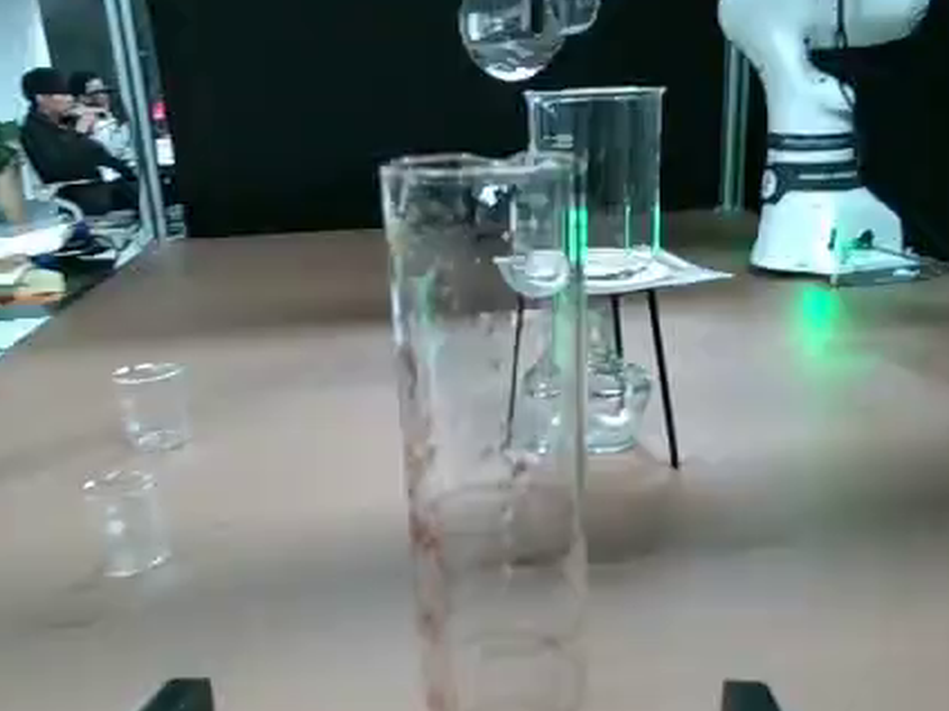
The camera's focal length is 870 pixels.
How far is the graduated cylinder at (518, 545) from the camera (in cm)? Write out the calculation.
Actual size ≈ 2.8 cm
Endpoints: (412, 552), (587, 541)
Size in pixels = √((587 - 412)² + (552 - 541)²) = 175 px
Distance from the camera = focal length · actual size / size in pixels = 870 · 2.8 / 175 = 13.9 cm
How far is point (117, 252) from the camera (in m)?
1.47
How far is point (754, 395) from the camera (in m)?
0.73
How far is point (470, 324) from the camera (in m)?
0.12
